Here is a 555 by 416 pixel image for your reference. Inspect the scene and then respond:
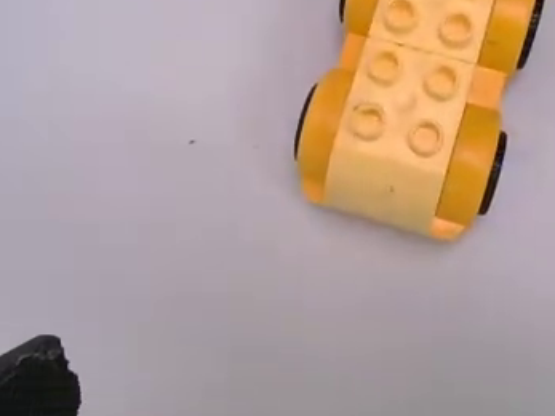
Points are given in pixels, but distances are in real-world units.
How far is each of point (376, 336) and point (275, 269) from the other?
3.9 cm

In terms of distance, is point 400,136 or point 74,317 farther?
point 74,317

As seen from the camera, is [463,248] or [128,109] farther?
[128,109]

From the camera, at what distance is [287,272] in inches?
8.25

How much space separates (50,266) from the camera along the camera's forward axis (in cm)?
22.7

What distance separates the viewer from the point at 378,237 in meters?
0.204

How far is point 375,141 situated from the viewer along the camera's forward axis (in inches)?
6.59

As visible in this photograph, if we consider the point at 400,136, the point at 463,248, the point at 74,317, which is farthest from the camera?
the point at 74,317

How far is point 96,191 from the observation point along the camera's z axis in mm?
226

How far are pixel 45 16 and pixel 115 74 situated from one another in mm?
37

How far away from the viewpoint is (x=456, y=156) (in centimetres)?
16.6

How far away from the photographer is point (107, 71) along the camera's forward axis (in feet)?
0.755

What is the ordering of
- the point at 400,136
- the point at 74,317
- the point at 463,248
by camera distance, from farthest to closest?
the point at 74,317, the point at 463,248, the point at 400,136

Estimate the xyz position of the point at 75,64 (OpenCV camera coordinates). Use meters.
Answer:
(-0.072, -0.052, 0.233)

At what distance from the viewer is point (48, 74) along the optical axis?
0.771ft

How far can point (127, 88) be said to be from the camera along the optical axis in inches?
8.97

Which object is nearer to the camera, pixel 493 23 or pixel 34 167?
pixel 493 23

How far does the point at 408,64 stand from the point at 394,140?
22 millimetres

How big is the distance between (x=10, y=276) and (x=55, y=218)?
0.024m

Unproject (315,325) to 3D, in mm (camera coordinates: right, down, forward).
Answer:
(13, 38, 206)

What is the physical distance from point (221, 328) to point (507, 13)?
0.133 metres

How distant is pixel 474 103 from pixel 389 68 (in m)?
0.028

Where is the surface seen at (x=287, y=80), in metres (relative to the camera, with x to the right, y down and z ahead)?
(0.004, -0.044, 0.216)
